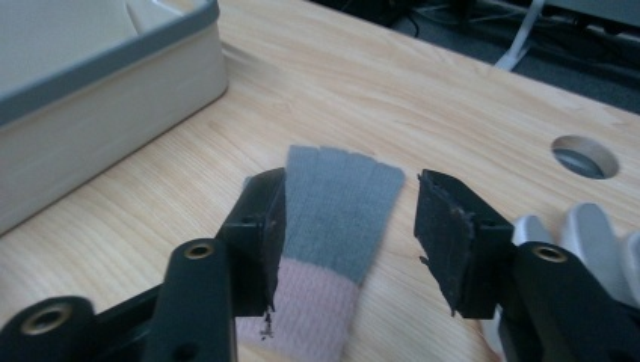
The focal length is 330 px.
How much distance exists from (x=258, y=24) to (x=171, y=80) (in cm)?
19.6

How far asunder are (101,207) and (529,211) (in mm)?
316

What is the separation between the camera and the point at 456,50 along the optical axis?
4.848 ft

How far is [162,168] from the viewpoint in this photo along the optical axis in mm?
268

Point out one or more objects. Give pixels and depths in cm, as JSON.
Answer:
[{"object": "grey knitted glove", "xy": [332, 227], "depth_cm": 22.0}]

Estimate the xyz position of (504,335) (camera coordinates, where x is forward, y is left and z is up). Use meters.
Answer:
(0.067, -0.038, -0.032)

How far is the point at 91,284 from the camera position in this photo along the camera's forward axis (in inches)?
8.17

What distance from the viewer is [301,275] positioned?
0.645 feet

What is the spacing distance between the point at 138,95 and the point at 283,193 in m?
0.213

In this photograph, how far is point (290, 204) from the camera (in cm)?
23.4

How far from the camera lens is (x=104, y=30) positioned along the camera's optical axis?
36.8 centimetres

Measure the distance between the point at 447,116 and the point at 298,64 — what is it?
16.8 centimetres

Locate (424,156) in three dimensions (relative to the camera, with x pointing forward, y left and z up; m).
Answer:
(0.273, -0.088, 0.020)

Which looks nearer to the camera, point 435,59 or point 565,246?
point 565,246

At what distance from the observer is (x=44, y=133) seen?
21.2cm

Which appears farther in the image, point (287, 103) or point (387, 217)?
point (287, 103)

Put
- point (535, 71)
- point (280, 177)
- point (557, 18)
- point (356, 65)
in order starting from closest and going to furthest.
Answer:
point (280, 177) → point (356, 65) → point (535, 71) → point (557, 18)

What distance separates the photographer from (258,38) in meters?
0.396
